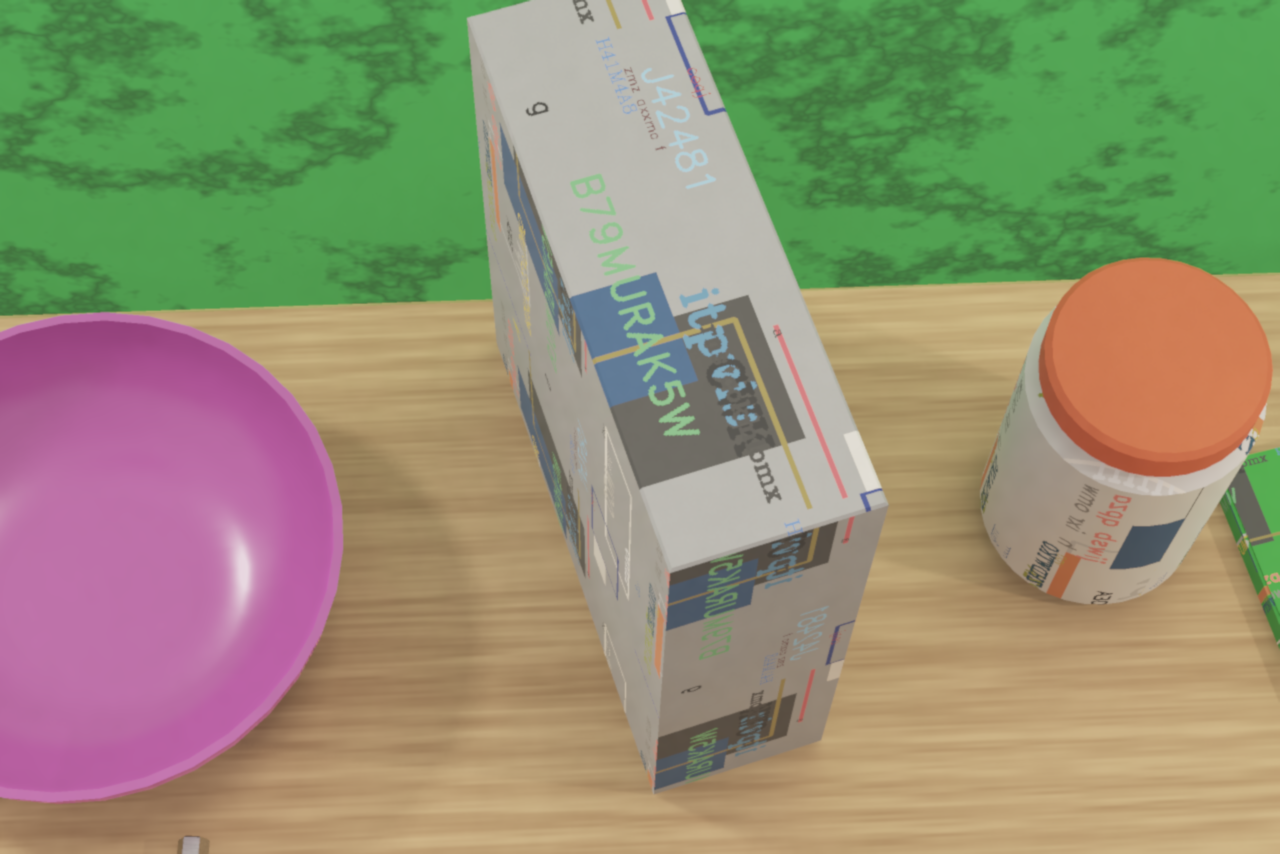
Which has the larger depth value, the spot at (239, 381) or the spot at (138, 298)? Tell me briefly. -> Looks like the spot at (138, 298).
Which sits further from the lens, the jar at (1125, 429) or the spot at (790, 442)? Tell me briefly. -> The jar at (1125, 429) is the farther one.
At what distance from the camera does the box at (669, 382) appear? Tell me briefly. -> 23.3 inches or so.
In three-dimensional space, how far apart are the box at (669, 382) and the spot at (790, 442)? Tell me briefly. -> ~1.4 inches
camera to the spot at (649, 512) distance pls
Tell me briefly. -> Looks like 22.7 inches.
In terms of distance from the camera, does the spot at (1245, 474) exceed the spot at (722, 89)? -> no
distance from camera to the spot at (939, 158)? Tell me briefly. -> 45.9 inches or so.
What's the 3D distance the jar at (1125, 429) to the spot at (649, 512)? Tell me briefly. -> They're about 6.8 inches apart.
